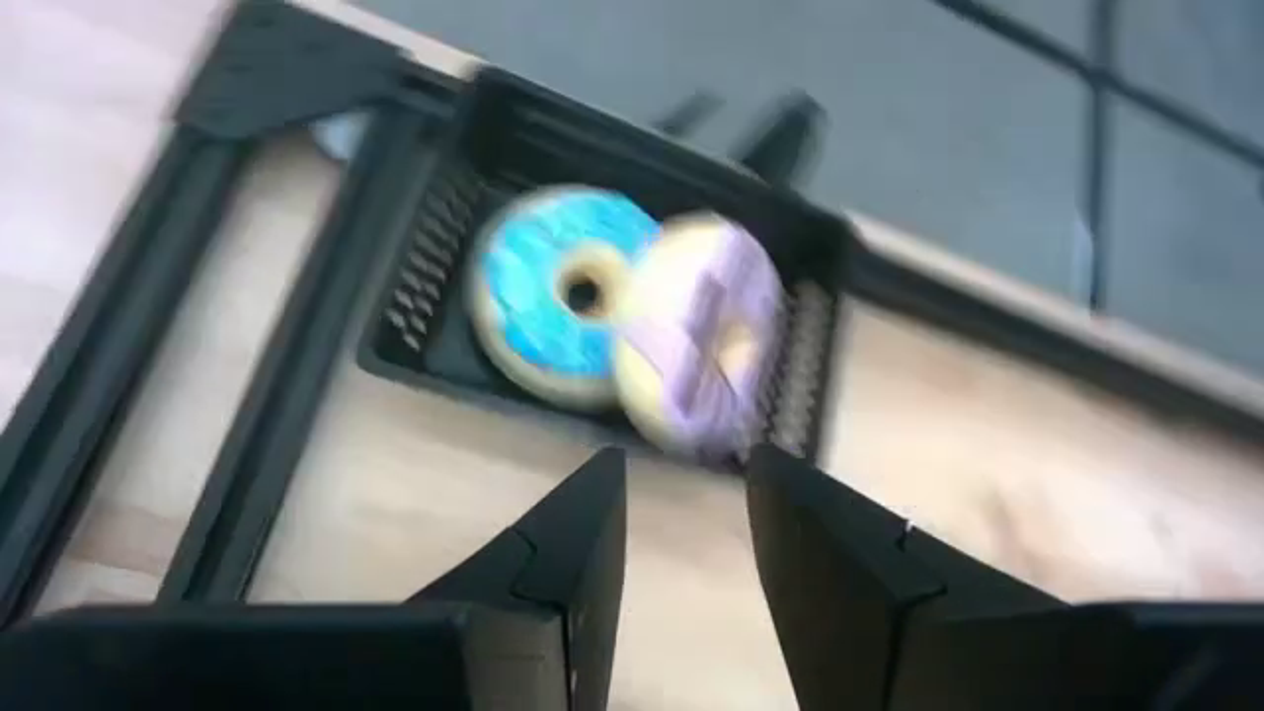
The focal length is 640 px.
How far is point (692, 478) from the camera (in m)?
0.27
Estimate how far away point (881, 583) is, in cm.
6.2
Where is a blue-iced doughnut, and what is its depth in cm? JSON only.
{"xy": [563, 243], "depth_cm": 22.1}
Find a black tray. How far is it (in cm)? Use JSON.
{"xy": [528, 139], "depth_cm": 23.9}
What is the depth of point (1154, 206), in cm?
171.5
